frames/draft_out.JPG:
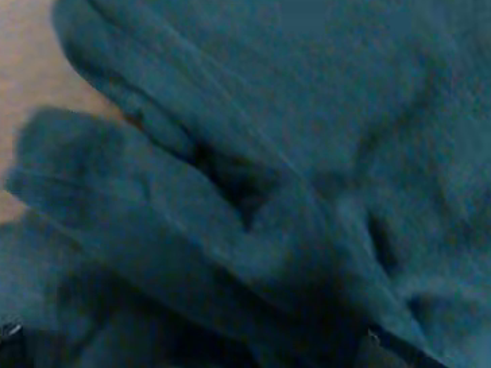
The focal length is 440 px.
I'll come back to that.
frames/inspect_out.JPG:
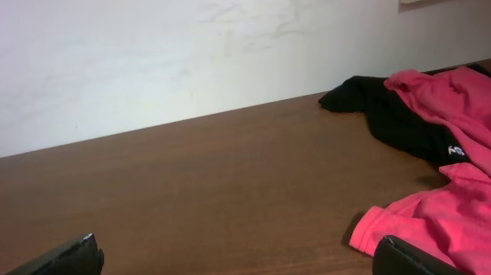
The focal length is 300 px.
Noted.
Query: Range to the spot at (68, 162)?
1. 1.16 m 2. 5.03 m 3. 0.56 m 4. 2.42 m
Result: 3.
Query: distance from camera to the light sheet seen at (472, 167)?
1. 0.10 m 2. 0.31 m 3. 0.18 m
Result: 2.
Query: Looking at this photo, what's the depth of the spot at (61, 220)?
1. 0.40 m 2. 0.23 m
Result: 1.
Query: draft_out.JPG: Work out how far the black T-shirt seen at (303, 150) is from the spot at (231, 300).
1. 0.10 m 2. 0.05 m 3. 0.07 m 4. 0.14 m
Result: 2.
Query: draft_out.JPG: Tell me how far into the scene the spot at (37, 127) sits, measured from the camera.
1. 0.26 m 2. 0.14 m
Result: 2.
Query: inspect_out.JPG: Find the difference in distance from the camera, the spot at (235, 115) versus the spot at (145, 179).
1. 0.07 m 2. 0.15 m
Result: 2.
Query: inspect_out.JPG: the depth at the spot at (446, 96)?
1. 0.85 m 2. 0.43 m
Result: 2.
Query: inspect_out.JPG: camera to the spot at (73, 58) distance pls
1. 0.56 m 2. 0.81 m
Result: 1.
